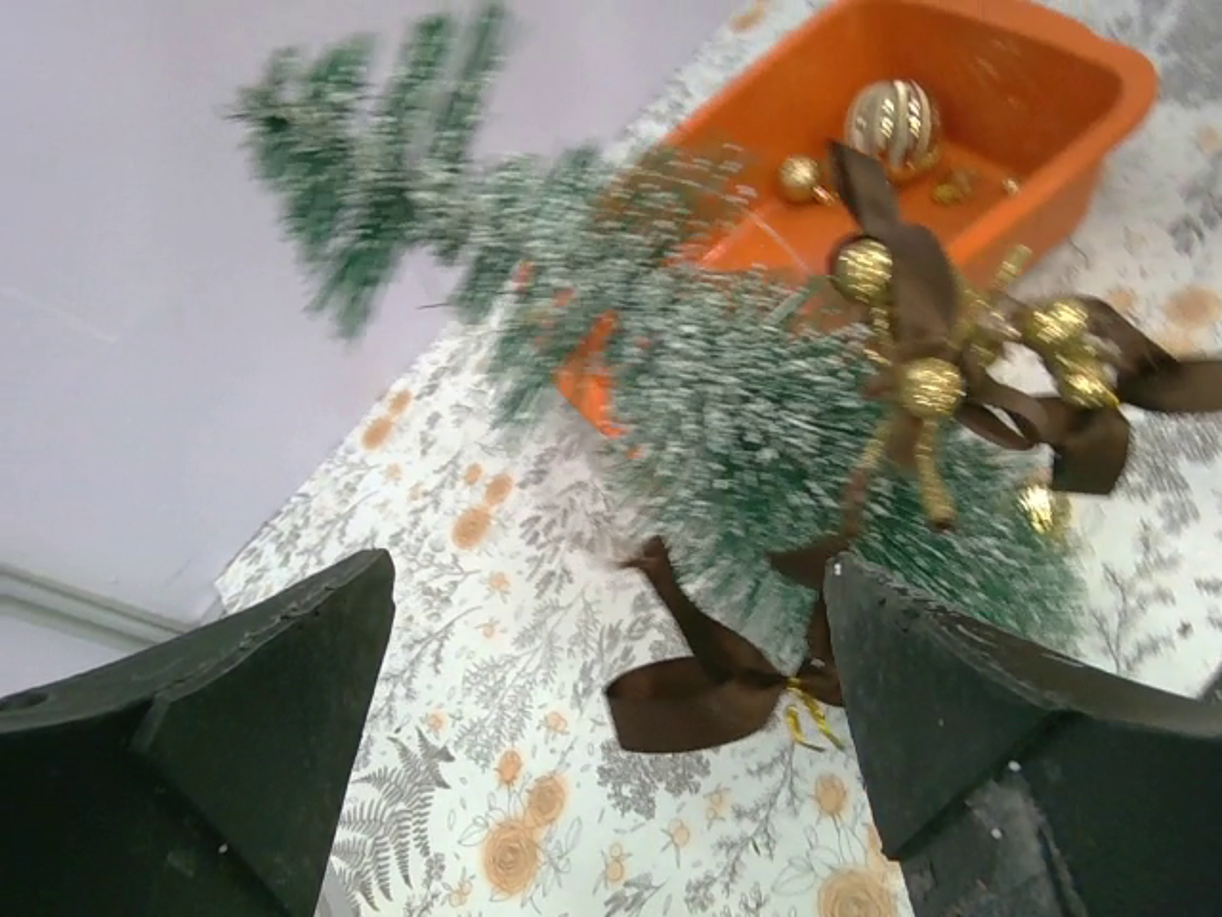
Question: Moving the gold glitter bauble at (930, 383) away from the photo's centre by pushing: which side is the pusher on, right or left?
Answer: left

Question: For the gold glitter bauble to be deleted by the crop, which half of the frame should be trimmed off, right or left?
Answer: right

